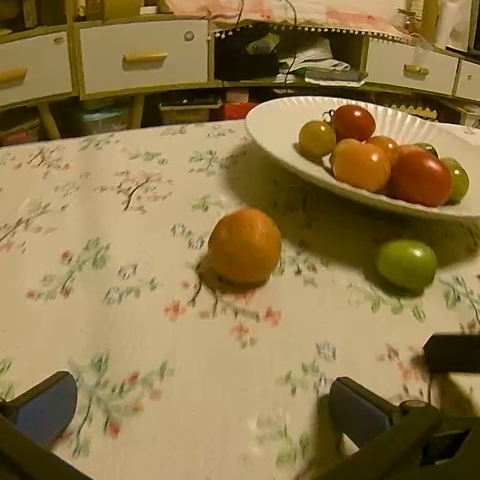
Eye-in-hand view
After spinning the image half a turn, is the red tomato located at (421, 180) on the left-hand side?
Yes
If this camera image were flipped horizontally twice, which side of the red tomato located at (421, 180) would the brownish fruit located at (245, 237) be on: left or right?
Left
